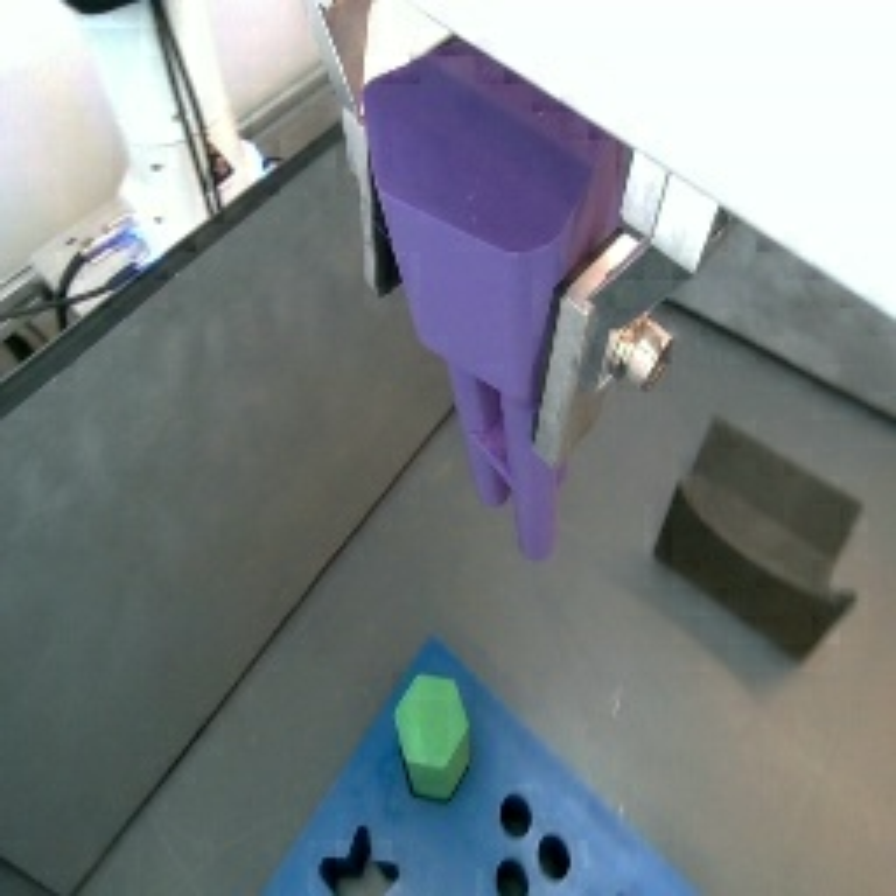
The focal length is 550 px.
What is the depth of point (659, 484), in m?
0.49
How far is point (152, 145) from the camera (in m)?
0.52
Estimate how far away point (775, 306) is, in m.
0.54
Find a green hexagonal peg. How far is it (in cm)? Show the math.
Pixel: (432, 715)
Edge pixels: (400, 738), (467, 738)
Apparent size = 467 − 400 = 67 px
Real size ≈ 3.6 cm
Distance = focal length × real size / apparent size = 550 × 3.6 / 67 = 29.6 cm
